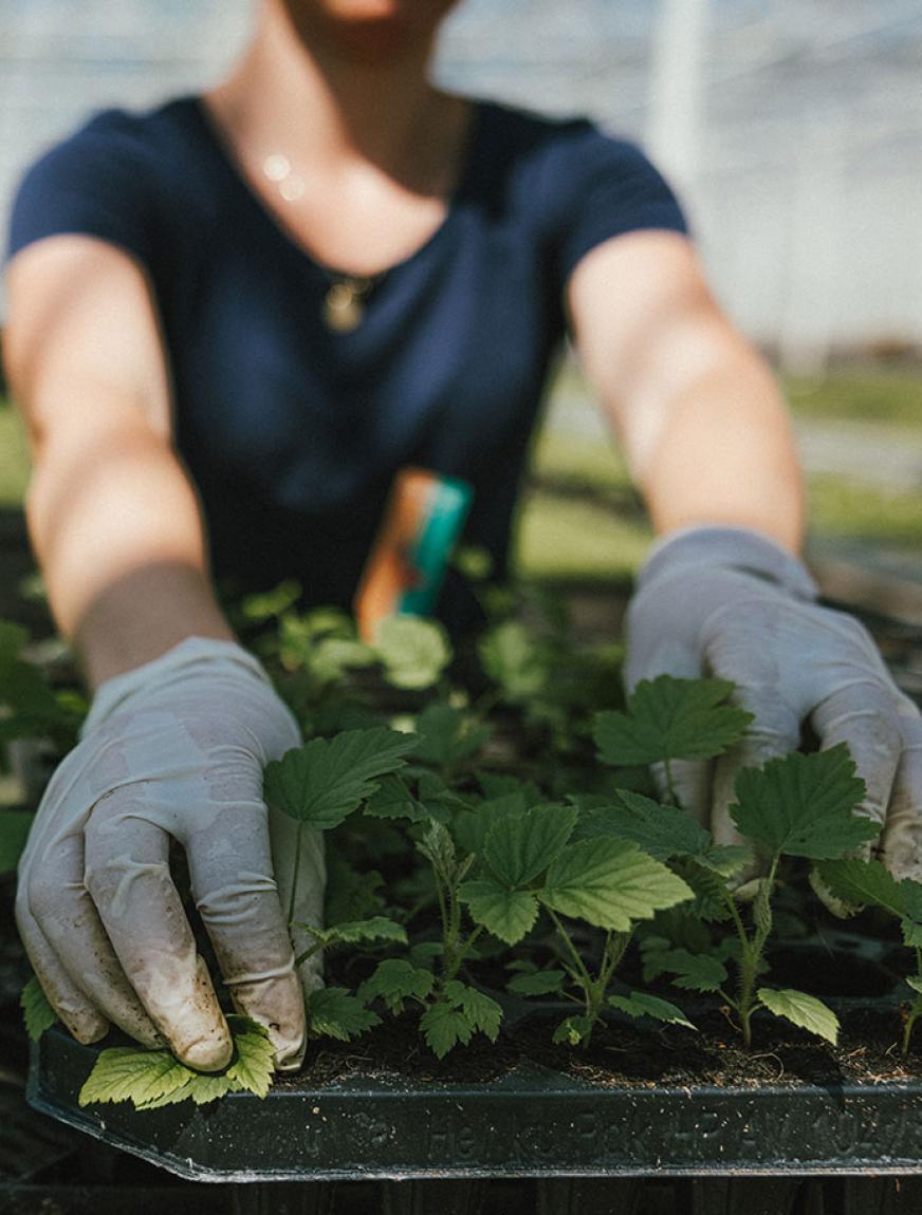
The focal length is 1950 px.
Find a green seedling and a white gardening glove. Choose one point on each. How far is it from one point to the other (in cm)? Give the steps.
Green seedling: at (774, 834), depth ≈ 68.6 cm
White gardening glove: at (122, 864), depth ≈ 66.9 cm
Difference across the image ≈ 22.6 cm
Depth difference = 68.6 - 66.9 = 1.7 cm
Straight-line distance = √(difference across the image² + depth difference²) = √(22.6² + 1.7²) = 22.7 cm
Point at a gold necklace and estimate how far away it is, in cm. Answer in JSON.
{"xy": [339, 284], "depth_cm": 109.3}
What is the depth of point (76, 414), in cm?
91.2
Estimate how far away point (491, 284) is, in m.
1.121
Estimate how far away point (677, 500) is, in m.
0.961
